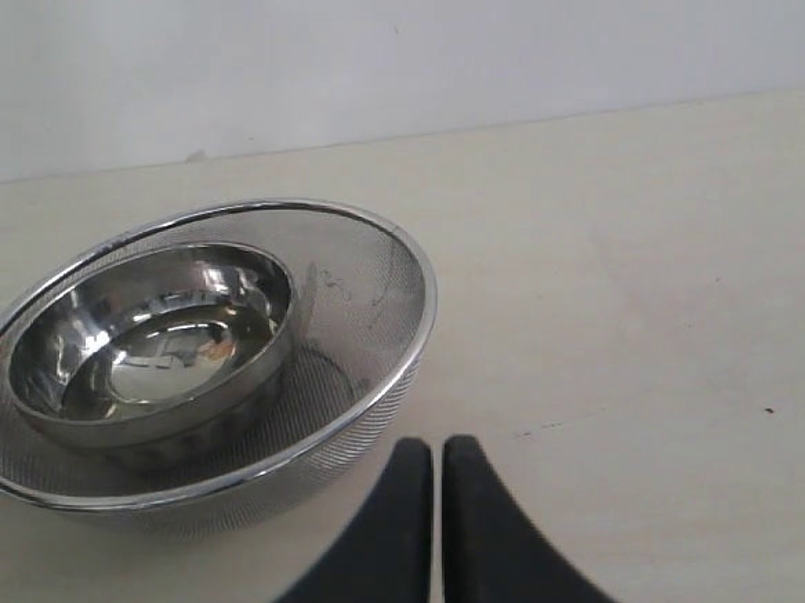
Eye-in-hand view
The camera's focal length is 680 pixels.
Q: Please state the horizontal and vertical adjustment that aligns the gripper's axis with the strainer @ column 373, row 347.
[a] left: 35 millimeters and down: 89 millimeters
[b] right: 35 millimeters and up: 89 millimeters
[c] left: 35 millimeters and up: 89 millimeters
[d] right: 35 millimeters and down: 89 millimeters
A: a
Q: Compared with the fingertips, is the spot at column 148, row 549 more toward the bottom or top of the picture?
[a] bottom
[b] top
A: a
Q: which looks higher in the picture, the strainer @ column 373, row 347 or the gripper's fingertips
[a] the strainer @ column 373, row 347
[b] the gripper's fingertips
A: a
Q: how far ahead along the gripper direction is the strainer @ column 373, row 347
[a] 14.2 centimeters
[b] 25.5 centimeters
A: b
